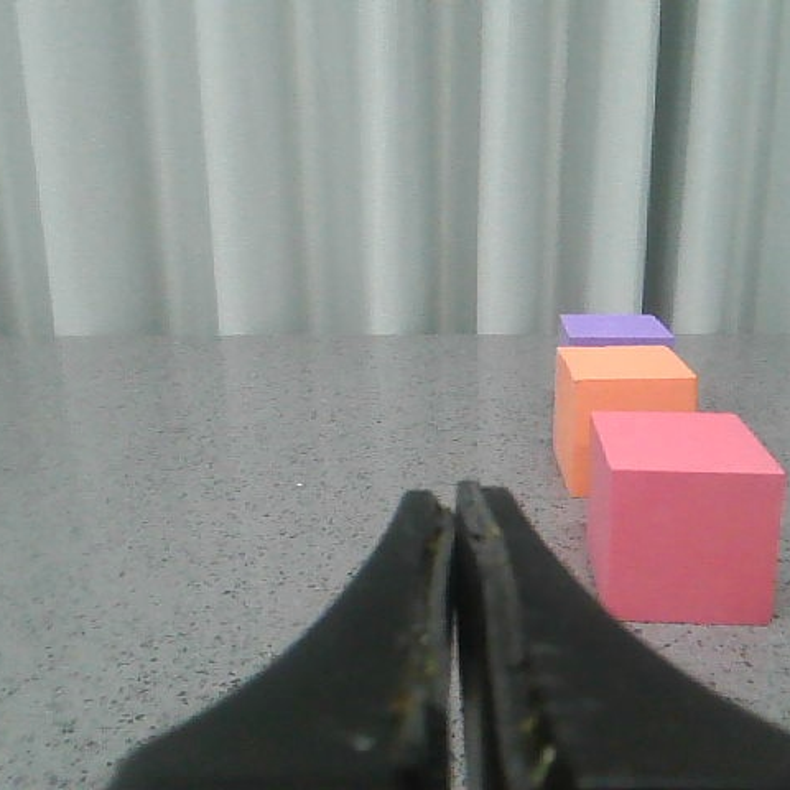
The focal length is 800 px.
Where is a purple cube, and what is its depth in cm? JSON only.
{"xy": [591, 328], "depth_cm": 49.5}
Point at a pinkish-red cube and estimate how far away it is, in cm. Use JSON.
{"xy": [687, 489], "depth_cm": 28.4}
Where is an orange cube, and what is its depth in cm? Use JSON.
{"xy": [609, 377], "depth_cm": 38.5}
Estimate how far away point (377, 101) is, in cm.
66.3
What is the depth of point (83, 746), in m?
0.24
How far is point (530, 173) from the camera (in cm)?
69.7
